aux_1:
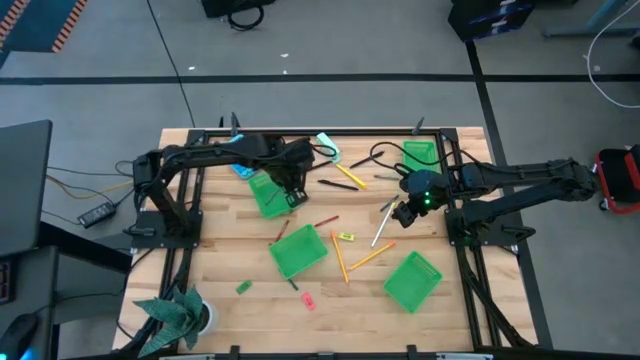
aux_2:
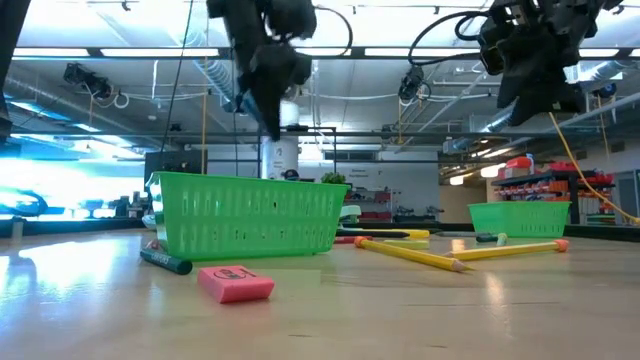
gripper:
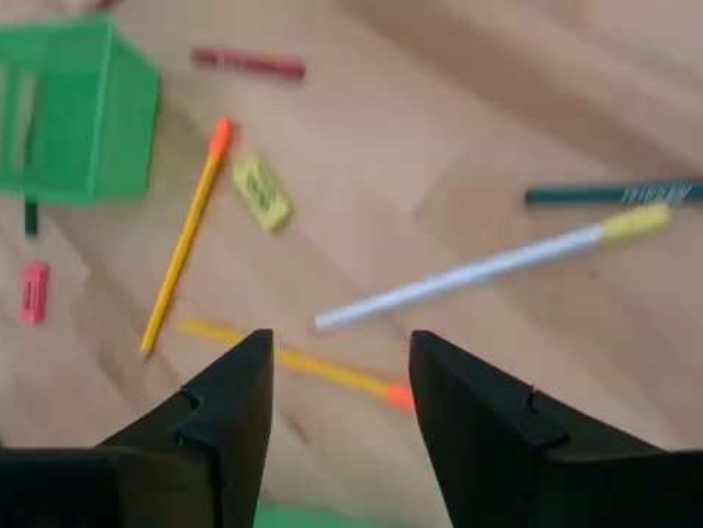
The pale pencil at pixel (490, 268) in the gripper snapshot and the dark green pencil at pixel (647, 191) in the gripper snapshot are 7.2 centimeters apart.
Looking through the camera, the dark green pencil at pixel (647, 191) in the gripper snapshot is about 21.7 centimeters away.
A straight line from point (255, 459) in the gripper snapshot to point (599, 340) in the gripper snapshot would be 19.2 centimeters long.
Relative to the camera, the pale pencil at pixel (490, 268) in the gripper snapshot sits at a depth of 23.8 centimeters.
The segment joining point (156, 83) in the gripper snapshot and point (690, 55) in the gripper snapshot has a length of 29.4 centimeters.
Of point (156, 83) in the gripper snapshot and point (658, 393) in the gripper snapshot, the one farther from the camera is point (156, 83) in the gripper snapshot.
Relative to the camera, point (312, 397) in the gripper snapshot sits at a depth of 27.6 centimeters.
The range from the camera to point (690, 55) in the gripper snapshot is 21.5 centimeters.
